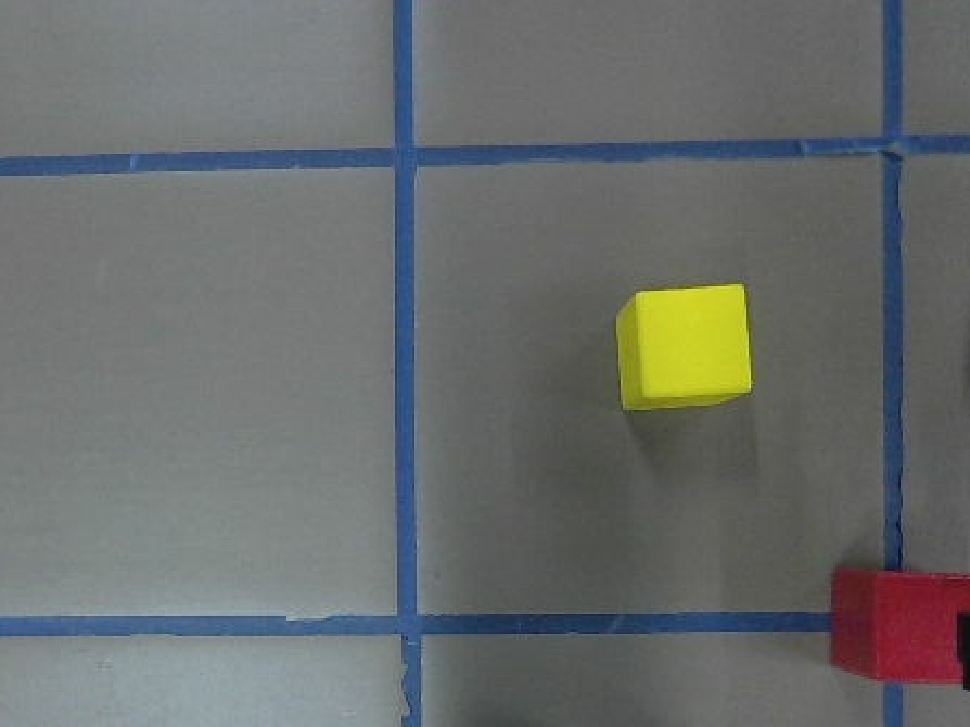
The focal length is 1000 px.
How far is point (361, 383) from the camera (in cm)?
51.3
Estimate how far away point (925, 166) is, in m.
0.502
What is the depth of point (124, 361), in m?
0.518
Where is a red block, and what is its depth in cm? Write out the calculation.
Position in the image: (892, 617)
Edges: (903, 679), (908, 573)
Span in the image = √((908 - 903)² + (679 - 573)²) = 106 px
Real span ≈ 4.8 cm
Distance from the camera = focal length · real span / span in the image = 1000 · 4.8 / 106 = 45.3 cm
